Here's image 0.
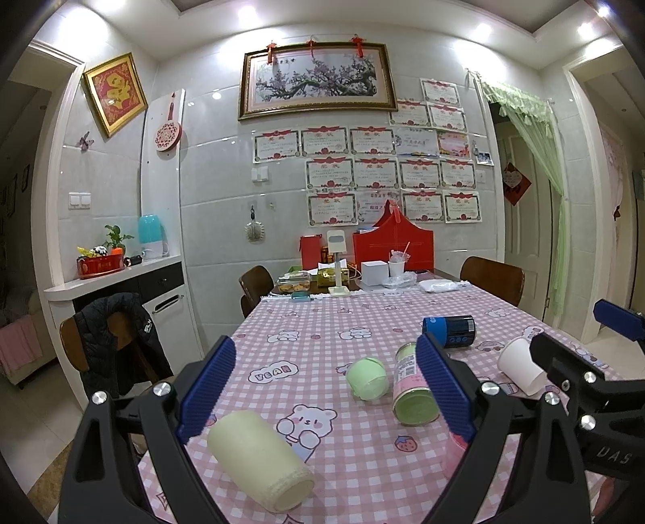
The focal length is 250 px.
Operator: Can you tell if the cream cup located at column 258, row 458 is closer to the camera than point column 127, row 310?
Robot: yes
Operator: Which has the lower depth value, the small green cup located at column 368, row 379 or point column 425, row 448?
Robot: point column 425, row 448
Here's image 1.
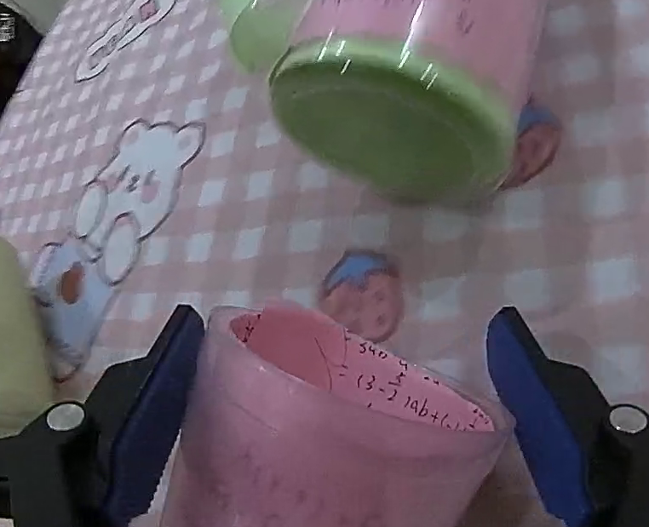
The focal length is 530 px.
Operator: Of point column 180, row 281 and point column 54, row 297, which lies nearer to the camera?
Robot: point column 180, row 281
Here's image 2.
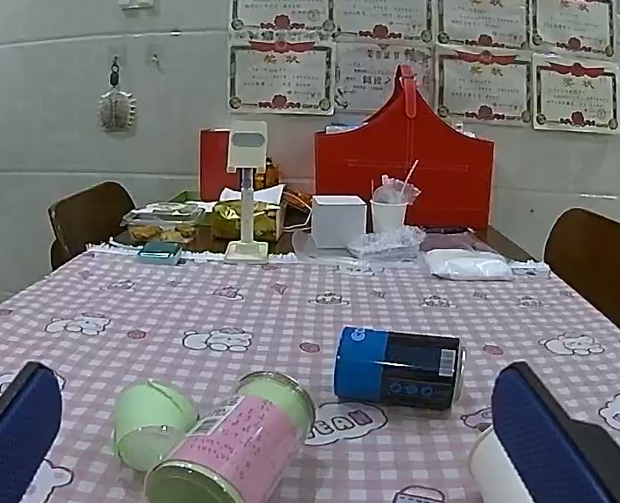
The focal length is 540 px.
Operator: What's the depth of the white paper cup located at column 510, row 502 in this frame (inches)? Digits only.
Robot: 11.3
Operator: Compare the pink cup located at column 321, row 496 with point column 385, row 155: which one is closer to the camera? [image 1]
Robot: pink cup located at column 321, row 496
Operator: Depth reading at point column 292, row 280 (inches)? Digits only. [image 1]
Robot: 7.0
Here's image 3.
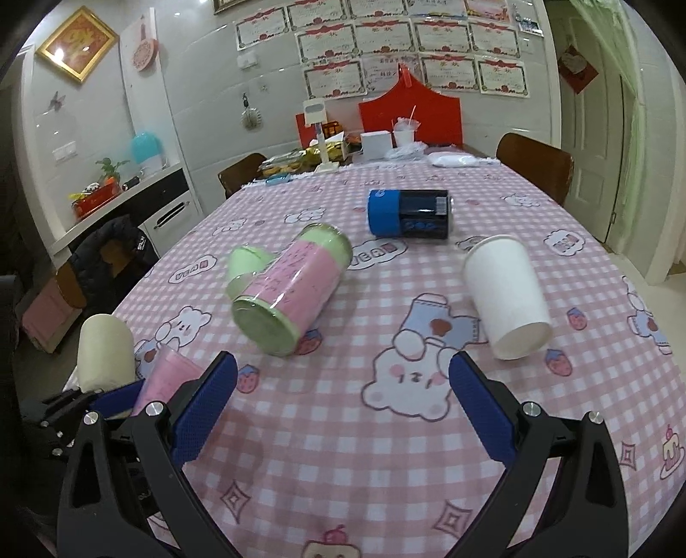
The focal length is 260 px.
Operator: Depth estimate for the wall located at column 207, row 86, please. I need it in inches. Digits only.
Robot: 39.3
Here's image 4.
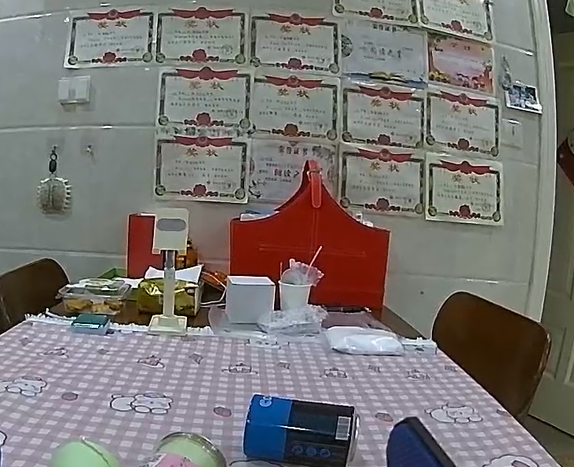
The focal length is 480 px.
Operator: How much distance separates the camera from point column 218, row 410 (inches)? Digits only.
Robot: 22.8
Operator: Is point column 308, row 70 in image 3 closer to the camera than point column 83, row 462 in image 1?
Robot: no
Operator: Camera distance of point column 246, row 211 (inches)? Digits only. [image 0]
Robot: 54.5
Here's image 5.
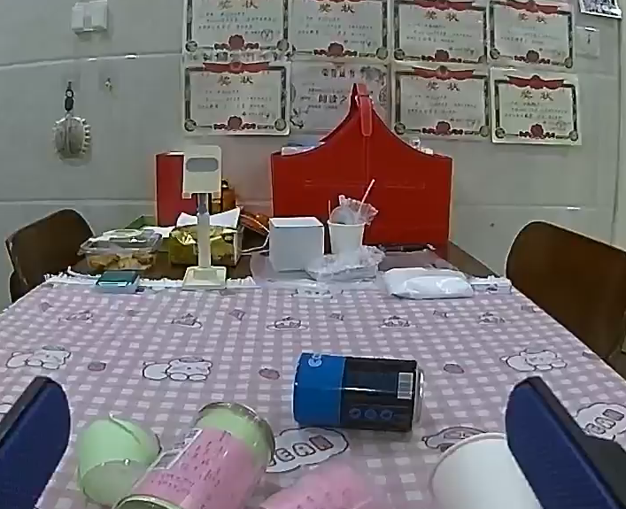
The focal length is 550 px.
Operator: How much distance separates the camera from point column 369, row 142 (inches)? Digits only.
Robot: 46.8
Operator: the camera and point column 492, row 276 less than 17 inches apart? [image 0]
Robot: no
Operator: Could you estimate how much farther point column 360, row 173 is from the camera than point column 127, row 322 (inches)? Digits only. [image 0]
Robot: 23.3
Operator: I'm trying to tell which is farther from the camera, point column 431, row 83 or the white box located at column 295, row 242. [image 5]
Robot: point column 431, row 83
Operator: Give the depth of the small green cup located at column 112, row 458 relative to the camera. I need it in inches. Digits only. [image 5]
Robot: 13.7
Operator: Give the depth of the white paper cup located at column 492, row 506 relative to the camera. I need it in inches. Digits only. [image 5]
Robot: 11.8
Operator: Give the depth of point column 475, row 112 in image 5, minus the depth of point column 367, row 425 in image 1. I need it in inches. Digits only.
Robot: 52.0
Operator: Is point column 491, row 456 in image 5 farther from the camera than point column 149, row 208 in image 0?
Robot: no
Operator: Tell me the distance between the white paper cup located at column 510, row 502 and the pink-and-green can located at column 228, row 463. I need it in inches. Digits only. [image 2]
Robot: 6.8
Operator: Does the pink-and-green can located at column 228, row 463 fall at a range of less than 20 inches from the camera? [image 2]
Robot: yes
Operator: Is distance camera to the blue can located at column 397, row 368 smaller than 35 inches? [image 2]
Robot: yes
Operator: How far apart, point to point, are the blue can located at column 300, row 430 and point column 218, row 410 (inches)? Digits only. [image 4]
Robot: 6.6
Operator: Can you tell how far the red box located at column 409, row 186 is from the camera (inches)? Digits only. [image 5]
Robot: 48.5
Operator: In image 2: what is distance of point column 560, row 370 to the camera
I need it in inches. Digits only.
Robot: 21.3
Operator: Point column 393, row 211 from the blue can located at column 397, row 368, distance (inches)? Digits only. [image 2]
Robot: 23.9
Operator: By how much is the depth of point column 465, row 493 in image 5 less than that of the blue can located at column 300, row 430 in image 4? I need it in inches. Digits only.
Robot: 5.0
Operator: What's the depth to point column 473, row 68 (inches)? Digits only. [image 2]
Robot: 52.4
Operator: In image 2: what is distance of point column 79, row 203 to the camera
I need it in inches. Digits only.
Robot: 41.3
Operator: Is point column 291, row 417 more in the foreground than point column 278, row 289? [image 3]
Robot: yes
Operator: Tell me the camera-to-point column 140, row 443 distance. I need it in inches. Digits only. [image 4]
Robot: 18.6
